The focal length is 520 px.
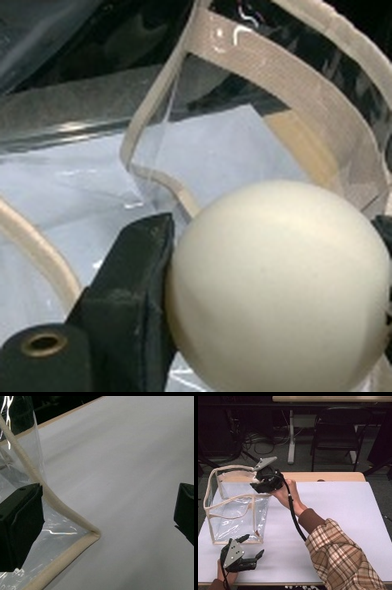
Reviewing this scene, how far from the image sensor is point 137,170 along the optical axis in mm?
360

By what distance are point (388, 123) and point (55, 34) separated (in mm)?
164

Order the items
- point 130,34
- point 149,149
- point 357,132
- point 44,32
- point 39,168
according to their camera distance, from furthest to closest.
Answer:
point 39,168
point 149,149
point 130,34
point 44,32
point 357,132

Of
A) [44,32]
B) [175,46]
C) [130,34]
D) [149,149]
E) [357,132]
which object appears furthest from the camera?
[149,149]

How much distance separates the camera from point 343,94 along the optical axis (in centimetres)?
25.1

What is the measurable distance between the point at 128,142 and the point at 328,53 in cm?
14.3

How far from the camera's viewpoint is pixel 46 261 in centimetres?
14.4

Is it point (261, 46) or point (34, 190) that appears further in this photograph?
point (34, 190)

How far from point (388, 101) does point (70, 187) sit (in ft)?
0.831

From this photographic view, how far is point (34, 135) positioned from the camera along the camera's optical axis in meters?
0.328

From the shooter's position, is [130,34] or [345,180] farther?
[130,34]

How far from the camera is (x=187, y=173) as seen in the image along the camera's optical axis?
418mm

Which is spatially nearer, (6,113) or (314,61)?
(314,61)

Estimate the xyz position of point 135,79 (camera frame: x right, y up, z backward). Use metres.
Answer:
(-0.036, 0.068, -0.316)

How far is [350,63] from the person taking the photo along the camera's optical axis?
9.40 inches

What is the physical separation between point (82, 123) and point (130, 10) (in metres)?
0.085

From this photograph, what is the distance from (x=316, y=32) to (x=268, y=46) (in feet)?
0.123

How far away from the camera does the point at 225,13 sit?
0.288m

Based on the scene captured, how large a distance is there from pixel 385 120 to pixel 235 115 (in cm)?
28.1

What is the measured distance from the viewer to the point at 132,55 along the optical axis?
299 mm

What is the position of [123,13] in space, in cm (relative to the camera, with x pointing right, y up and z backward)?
(-3.6, 9.3, -27.3)

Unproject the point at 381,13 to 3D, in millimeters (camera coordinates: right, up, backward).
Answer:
(462, 455, -1289)

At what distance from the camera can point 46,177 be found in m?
0.389
